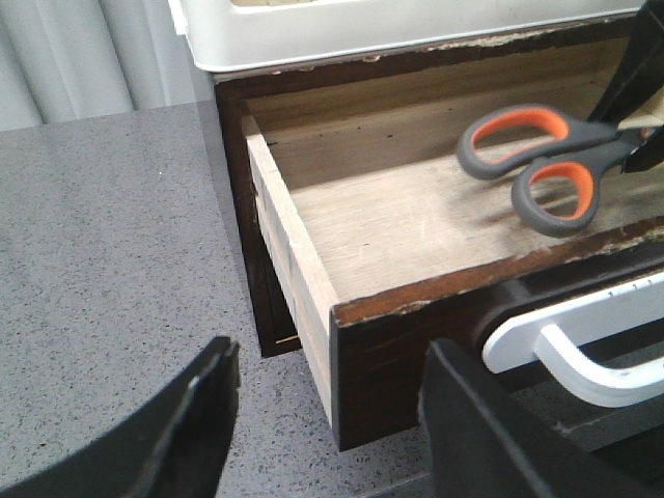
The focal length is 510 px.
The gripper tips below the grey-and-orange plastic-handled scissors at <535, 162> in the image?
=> Yes.
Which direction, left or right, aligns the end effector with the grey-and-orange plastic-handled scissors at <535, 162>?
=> I'd say right.
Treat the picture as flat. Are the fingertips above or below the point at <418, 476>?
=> In the picture, the fingertips are above the point at <418, 476>.
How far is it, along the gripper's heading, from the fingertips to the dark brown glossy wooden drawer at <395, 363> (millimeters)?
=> The dark brown glossy wooden drawer at <395, 363>: 49 mm.
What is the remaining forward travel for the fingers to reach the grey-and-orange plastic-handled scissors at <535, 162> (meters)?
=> I'd say 0.170 m.
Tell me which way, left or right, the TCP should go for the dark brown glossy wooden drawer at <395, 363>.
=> Pretty sure it's right.
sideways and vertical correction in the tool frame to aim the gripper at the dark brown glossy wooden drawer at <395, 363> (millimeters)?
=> The sideways and vertical offset from the gripper's axis to the dark brown glossy wooden drawer at <395, 363> is 22 mm right and 32 mm down.
